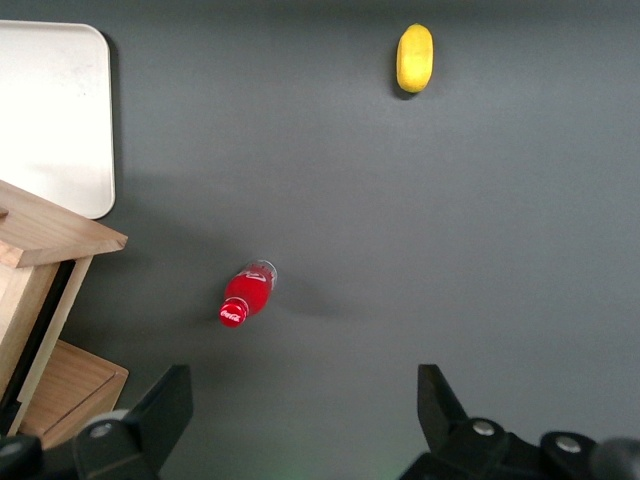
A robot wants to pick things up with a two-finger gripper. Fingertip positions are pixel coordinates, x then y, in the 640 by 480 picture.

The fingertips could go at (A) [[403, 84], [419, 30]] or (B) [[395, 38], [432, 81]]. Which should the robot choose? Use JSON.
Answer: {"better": "B", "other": "finger_hits_object"}

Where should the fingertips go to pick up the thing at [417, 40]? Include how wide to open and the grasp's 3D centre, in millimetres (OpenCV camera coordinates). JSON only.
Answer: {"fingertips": [[388, 59], [434, 62]], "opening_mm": 66, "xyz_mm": [126, -260, 554]}

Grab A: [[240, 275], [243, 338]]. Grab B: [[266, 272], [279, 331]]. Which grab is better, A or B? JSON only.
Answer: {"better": "A", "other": "misses"}

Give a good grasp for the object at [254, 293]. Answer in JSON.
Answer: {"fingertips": [[221, 287], [257, 321]]}

